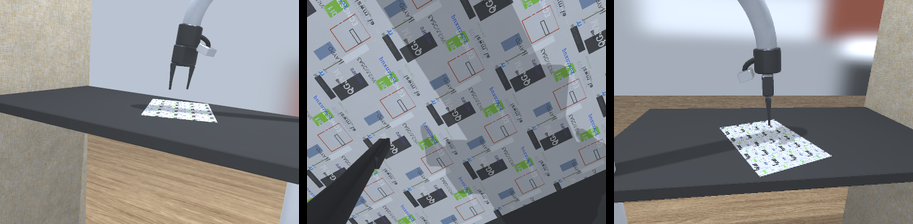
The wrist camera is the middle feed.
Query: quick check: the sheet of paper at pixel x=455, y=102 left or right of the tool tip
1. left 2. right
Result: 1.
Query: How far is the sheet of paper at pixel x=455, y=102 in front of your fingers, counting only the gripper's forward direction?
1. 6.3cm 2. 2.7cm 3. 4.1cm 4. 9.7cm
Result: 1.
